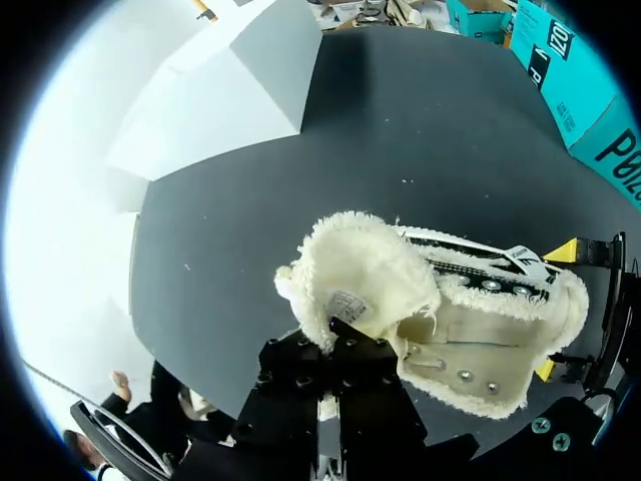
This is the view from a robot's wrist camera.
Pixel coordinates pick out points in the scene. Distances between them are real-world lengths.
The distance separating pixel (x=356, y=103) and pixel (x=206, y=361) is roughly 37.8cm.
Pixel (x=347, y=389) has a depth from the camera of 6.3cm.
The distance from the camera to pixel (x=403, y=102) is 18.9cm.
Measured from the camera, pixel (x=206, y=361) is 22.2cm away.
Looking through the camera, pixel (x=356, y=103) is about 20.6cm away.
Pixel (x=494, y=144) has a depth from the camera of 15.2cm.
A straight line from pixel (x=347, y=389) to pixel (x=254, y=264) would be 17.5cm long.
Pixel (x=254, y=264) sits 21.3cm from the camera.
